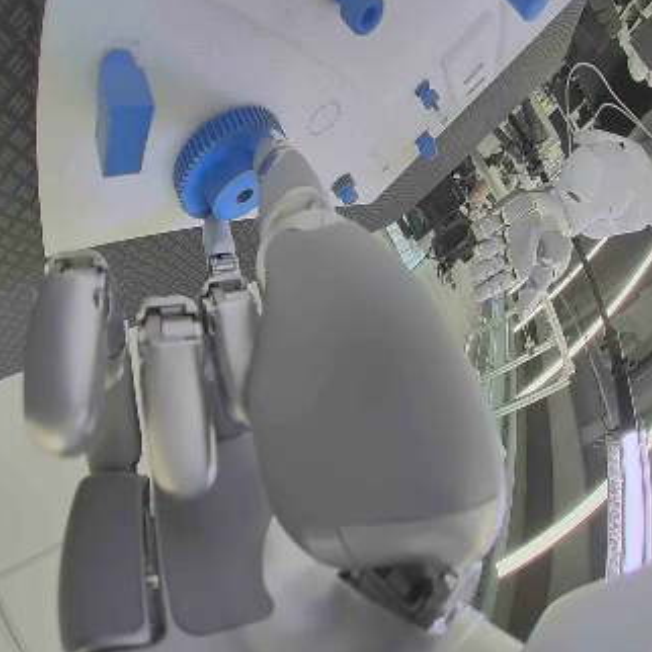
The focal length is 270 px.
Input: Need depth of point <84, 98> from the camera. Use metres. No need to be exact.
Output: 0.05 m
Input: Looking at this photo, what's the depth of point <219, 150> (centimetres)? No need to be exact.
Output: 10 cm
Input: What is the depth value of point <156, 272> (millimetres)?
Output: 180 mm
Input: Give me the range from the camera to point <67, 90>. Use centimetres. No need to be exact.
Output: 4 cm
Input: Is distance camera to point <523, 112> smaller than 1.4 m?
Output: yes
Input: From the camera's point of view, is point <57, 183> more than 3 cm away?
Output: yes
